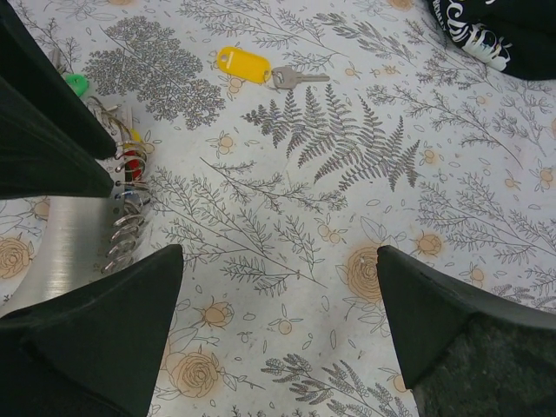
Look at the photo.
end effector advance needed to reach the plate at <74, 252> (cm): 4
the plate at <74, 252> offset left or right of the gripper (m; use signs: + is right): -0.13
